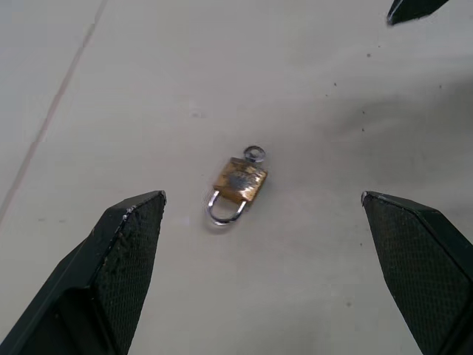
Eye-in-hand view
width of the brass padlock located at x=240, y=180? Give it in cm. About 2.5 cm, judging by the image.
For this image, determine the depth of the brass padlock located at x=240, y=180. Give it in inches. The brass padlock located at x=240, y=180 sits about 6.6 in away.
